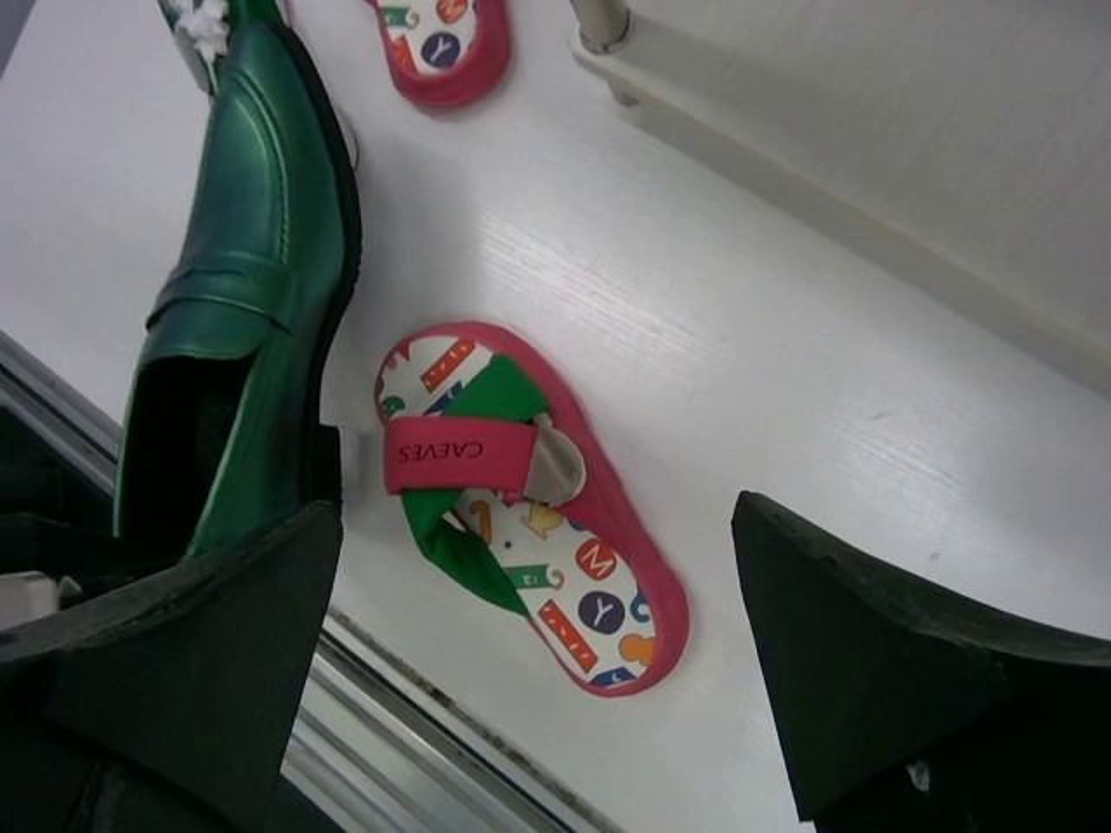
| true width of the flip-flop at column 507, row 485 | 12 cm |
| camera depth of the flip-flop at column 507, row 485 | 35 cm |
| the flip-flop at column 507, row 485 size along longest axis | 24 cm |
| the green sneaker at column 230, row 476 camera distance | 32 cm |
